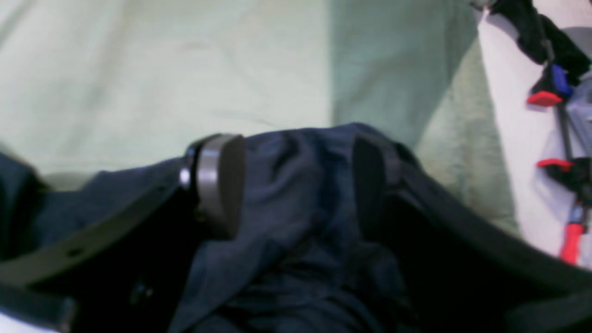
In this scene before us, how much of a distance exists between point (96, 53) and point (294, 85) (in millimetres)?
155

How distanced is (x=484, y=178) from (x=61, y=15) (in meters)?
0.384

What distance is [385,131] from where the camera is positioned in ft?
0.739

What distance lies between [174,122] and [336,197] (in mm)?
134

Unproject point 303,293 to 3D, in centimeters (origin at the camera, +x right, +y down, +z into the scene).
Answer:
(0.4, 8.5, 16.9)

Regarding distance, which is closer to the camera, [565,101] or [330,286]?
[330,286]

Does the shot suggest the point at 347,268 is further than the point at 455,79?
No

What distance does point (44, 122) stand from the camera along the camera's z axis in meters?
0.177

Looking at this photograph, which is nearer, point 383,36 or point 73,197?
point 73,197

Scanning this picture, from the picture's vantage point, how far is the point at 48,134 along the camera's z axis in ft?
0.579

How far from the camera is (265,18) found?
0.224 m

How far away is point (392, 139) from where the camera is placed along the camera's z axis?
0.225 m

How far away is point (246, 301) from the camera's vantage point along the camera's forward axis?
16.4 cm

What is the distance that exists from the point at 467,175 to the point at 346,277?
0.153m

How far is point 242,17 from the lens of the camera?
0.220 m

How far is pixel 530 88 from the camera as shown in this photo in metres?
0.268

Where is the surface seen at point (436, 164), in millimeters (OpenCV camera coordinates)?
(127, -2, 229)

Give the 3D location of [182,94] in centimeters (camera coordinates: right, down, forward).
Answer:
(-9.0, -5.7, 19.9)

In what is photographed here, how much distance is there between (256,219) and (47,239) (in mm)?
121

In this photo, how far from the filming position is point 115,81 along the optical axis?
0.192 metres

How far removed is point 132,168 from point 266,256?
0.115m
